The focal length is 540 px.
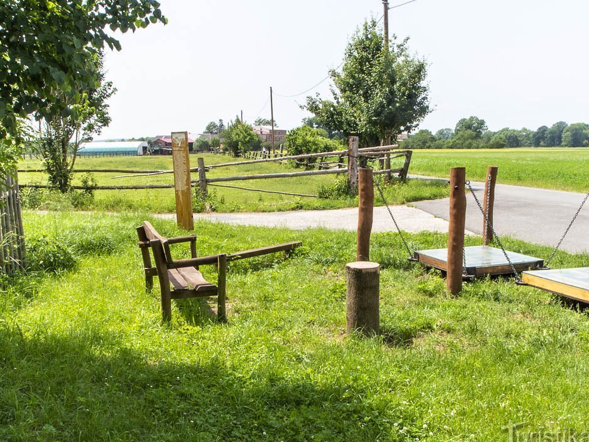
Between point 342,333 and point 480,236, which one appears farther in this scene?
point 480,236

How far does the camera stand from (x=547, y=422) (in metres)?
3.33

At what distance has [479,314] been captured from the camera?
575 cm

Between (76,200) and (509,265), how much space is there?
12504 mm

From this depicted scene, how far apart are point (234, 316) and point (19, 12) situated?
3390mm

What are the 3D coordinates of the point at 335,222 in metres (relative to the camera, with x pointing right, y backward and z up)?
(0.98, -12.56, -0.04)

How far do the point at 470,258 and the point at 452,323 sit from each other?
2.46 m

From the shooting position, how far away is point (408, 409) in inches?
137

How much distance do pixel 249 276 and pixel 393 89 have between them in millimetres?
15267

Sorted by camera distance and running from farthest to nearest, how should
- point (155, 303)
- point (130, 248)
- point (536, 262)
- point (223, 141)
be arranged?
point (223, 141)
point (130, 248)
point (536, 262)
point (155, 303)

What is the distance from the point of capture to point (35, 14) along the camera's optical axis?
3.70 meters

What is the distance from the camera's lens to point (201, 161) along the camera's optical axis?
1497 cm

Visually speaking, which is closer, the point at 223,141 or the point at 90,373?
the point at 90,373

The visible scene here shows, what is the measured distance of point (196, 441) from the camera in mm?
3083

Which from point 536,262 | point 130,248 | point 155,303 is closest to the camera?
point 155,303

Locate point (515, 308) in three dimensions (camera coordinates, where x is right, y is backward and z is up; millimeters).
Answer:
(2513, -6016, -991)

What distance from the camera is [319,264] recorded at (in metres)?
8.06

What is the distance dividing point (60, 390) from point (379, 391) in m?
2.17

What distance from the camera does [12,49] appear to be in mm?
3413

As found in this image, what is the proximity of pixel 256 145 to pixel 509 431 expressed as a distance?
7504cm

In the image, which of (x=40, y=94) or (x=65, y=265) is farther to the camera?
(x=65, y=265)

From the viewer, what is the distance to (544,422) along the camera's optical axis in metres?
3.34

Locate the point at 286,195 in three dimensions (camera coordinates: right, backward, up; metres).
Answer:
(-0.26, -18.75, 0.90)
